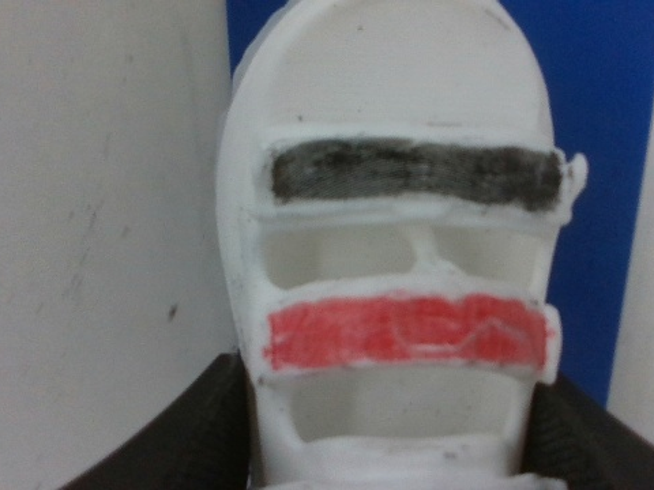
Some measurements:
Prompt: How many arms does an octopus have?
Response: Eight arms.

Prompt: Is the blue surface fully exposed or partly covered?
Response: It is partly covered by the object in front of it.

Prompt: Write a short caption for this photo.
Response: A white object with a rounded end and two coloured strips sits between dark gripper fingers.

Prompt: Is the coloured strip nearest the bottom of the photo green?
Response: No, it's red.

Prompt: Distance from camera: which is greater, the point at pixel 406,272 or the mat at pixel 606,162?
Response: the mat

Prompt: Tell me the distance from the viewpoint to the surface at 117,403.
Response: 17.8 cm or so.

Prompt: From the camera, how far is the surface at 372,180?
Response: 9.3 cm or so.

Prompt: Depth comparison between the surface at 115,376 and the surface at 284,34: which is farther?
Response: The surface at 115,376, I'd say.

